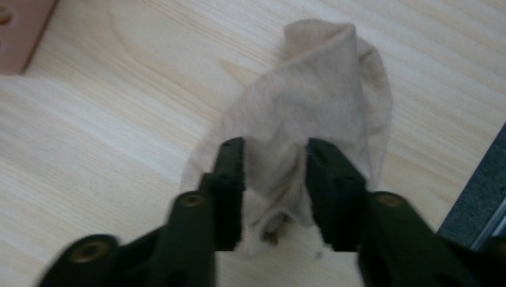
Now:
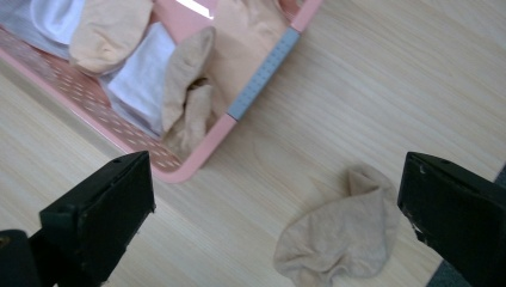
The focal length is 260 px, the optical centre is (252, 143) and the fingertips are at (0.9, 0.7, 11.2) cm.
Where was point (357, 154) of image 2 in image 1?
[304, 5]
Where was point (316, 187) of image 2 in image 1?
[235, 77]
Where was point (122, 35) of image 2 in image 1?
out of view
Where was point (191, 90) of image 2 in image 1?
out of view
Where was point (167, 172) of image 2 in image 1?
out of view
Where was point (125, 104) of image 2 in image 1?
out of view
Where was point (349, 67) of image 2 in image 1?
out of view
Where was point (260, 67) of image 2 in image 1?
out of view
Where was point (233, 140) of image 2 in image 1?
[71, 13]
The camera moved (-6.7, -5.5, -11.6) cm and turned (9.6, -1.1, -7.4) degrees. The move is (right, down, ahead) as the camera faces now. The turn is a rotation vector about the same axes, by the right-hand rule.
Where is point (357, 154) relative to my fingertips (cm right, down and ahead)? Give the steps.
In image 1: (304, 5)
Lens distortion: small
Without the rotation = (304, 5) rotated by (-9.6, 1.1, 7.4) degrees = (319, 64)
Parallax in y = 64 - 154 = -90 px
Pixels from centre = 64 - 143 = -79 px
Depth = (focal length × move down - pixels from centre × move ahead) / parallax = (260 × (-5.5) - (-79) × (-11.6)) / (-90) = (-1430 - 916.4) / (-90) = -2346.4 / (-90) = 26.1 cm
Right of the camera = (x - centre x) × depth / focal length = (357 - 252) × 26.1 / 260 = 10.5 cm
Down from the camera = (y - centre y) × depth / focal length = (154 - 143) × 26.1 / 260 = 1.1 cm
Offset = (right, down, depth) - fingertips = (10.5, 1.1, 26.1) - (0.9, 0.7, 11.2) = (9.6, 0.4, 14.9) cm
Between the fingers? no
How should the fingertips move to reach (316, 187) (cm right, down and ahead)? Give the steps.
In image 1: (235, 77)
Lens distortion: small
Without the rotation = (235, 77) rotated by (-9.6, 1.1, 7.4) degrees = (246, 121)
Parallax in x = 246 - 316 = -70 px
Pixels from centre = 246 - 252 = -6 px
Depth = (focal length × move right - pixels from centre × move ahead) / parallax = (260 × (-6.7) - (-6) × (-11.6)) / (-70) = (-1742 - 69.6) / (-70) = -1811.6 / (-70) = 25.9 cm
Right of the camera = (x - centre x) × depth / focal length = (316 - 252) × 25.9 / 260 = 6.4 cm
Down from the camera = (y - centre y) × depth / focal length = (187 - 143) × 25.9 / 260 = 4.4 cm
Offset = (right, down, depth) - fingertips = (6.4, 4.4, 25.9) - (0.9, 0.7, 11.2) = (5.5, 3.7, 14.7) cm
Between the fingers? no
